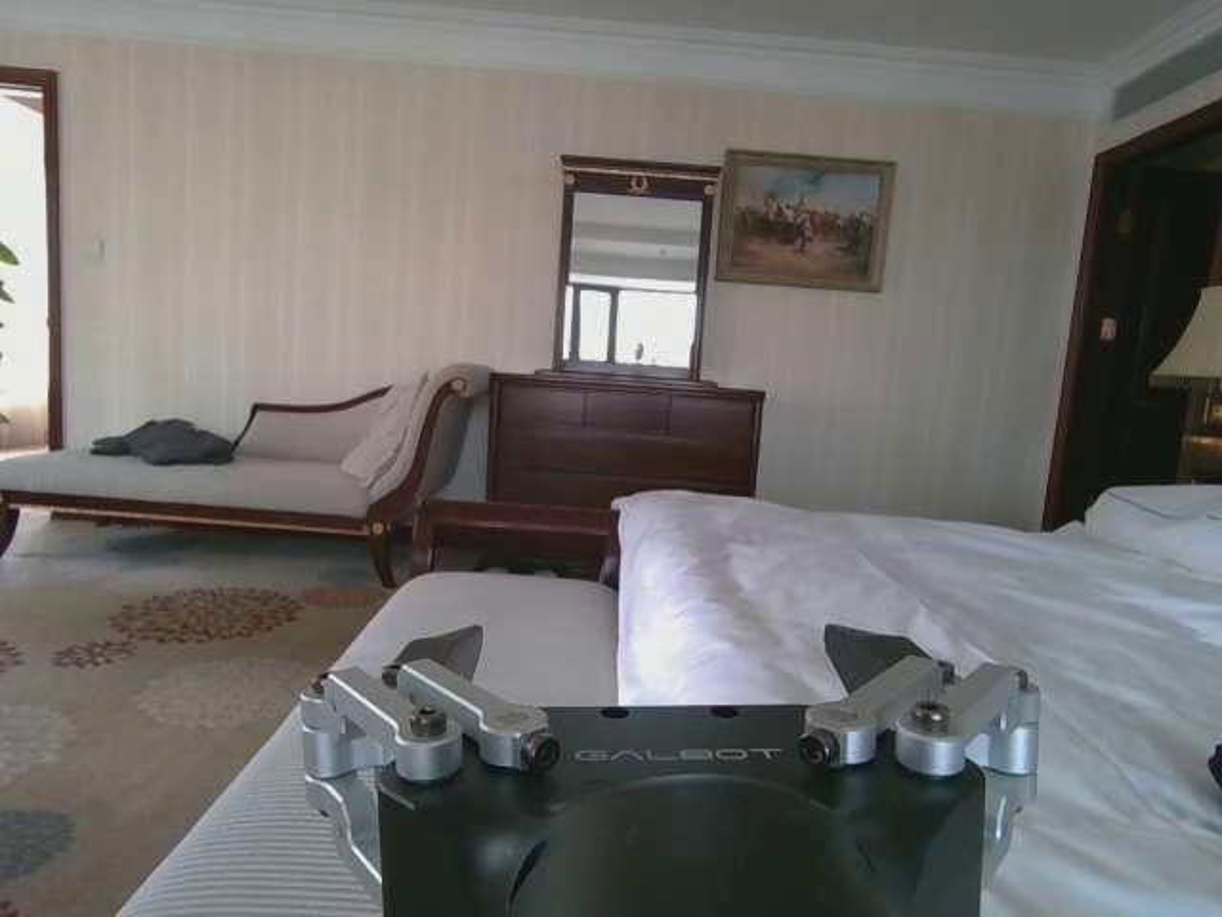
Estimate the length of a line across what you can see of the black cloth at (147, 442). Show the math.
True span: about 56.5 cm
Opposite edges: (94, 444), (225, 440)
Span in pixels = sqrt((225 - 94)^2 + (444 - 440)^2) = 131 px
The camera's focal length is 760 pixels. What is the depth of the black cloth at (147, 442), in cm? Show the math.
Depth = focal length * true span / span in pixels = 760 * 56.5 / 131 = 327.8 cm
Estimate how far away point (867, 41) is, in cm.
334.3
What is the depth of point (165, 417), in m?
3.531
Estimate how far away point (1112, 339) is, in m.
3.422
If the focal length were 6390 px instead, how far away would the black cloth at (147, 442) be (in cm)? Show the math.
Depth = focal length * true span / span in pixels = 6390 * 56.5 / 131 = 2756.0 cm
